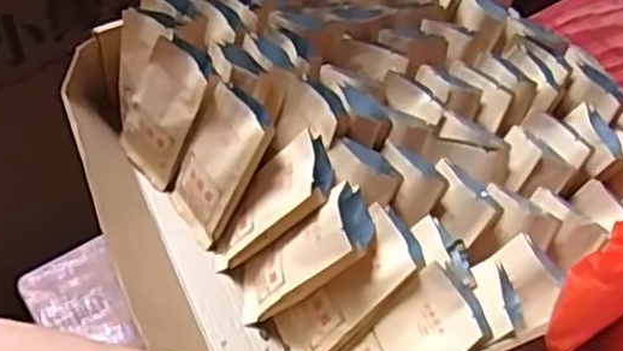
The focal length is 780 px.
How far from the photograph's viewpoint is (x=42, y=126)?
0.829m

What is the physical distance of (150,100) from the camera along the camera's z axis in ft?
1.750

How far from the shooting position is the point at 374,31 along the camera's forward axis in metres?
0.544

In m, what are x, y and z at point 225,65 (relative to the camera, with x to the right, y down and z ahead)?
(-0.056, -0.072, 0.509)

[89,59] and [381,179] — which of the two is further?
[89,59]

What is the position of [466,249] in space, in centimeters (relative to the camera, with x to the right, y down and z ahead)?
(9.3, 4.4, 47.5)

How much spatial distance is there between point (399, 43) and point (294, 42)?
7.3cm

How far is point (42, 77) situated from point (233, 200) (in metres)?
0.399

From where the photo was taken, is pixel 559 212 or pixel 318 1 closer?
pixel 559 212

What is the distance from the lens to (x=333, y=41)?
0.537 meters

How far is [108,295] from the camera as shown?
0.516 metres

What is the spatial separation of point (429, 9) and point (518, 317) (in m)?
0.233

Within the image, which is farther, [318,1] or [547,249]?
[318,1]

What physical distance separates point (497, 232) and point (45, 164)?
0.543m

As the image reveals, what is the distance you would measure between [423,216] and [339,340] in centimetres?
8.9

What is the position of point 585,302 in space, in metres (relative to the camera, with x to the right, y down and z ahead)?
(0.133, 0.061, 0.386)

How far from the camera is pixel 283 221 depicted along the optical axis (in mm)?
484

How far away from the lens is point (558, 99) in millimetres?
525

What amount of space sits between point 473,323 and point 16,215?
0.572m

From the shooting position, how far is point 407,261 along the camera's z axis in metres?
0.448

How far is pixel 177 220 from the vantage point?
55.5cm
